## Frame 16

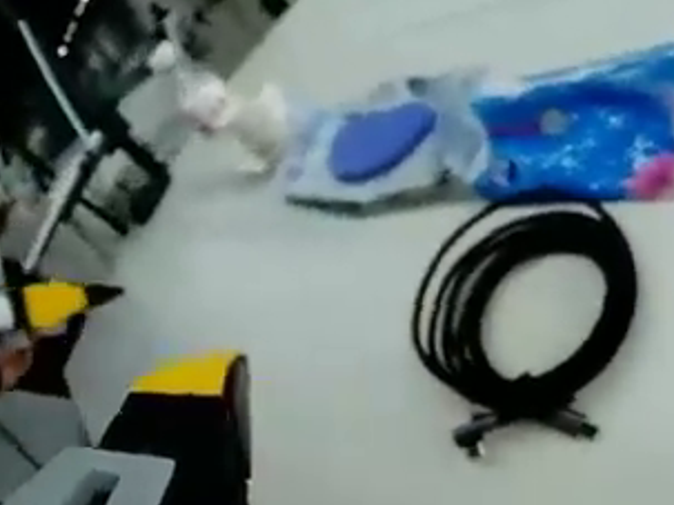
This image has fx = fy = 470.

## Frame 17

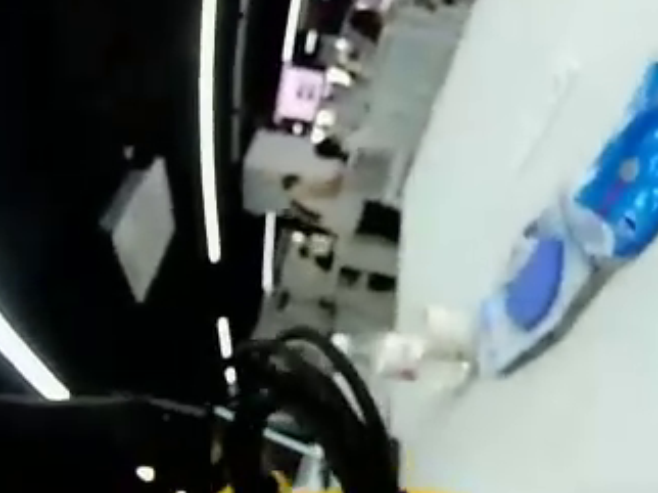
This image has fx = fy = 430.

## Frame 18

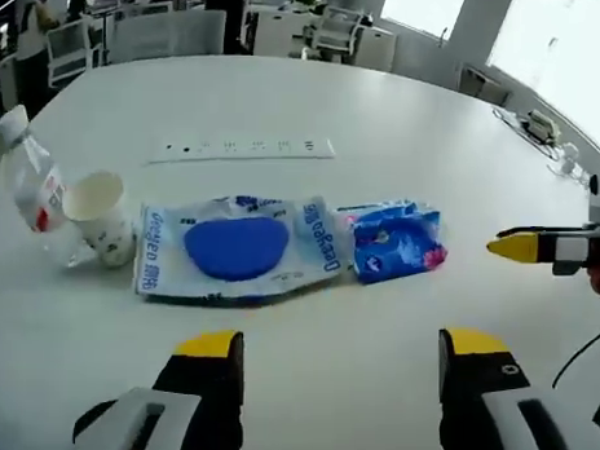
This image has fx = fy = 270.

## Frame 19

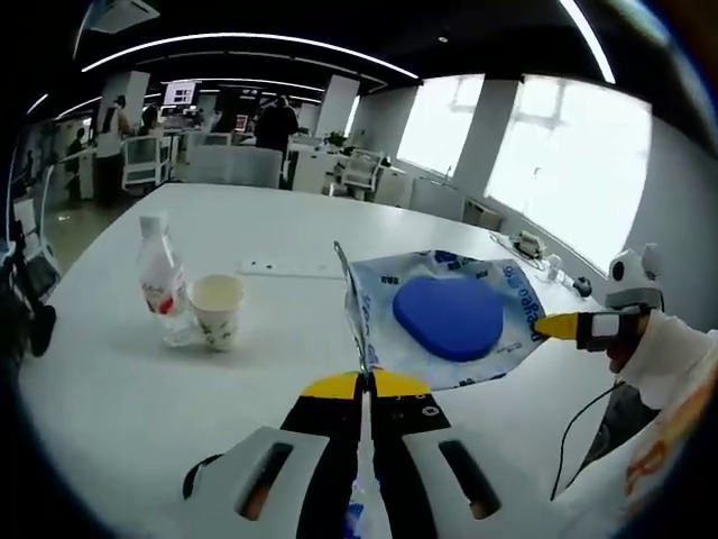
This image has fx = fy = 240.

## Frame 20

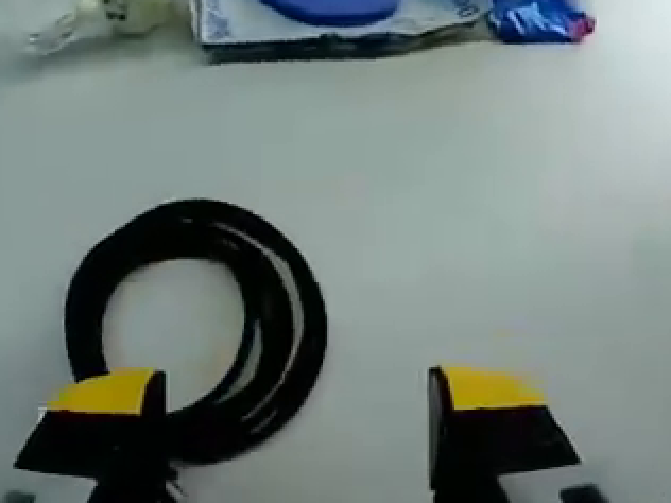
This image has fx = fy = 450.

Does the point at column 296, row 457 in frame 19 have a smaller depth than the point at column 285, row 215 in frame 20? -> yes
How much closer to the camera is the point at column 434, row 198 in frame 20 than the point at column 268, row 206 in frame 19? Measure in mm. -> 479 mm
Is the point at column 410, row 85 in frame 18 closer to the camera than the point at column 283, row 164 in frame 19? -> yes
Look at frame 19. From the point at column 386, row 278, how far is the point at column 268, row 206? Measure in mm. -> roughly 659 mm
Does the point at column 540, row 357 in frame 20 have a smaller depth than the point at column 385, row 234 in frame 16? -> yes
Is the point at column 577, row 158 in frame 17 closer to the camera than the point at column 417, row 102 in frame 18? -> yes
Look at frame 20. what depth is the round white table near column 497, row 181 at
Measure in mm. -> roughly 239 mm
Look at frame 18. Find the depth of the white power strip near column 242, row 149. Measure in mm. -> roughly 401 mm
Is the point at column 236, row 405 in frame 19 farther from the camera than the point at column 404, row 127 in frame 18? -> no
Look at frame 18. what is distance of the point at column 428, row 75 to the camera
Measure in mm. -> roughly 2565 mm
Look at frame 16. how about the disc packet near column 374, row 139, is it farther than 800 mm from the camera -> no
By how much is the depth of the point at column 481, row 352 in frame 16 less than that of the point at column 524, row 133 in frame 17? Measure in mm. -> 285 mm
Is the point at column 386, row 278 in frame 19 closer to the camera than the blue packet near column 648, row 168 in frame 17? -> yes
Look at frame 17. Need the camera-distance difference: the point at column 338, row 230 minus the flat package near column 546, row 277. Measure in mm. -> roughly 3300 mm
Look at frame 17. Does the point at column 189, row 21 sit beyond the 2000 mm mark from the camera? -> yes
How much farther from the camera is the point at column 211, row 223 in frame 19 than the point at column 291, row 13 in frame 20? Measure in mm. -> 247 mm
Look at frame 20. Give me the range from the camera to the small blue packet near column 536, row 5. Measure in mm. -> roughly 317 mm
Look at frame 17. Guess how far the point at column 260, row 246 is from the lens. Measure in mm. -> roughly 5321 mm
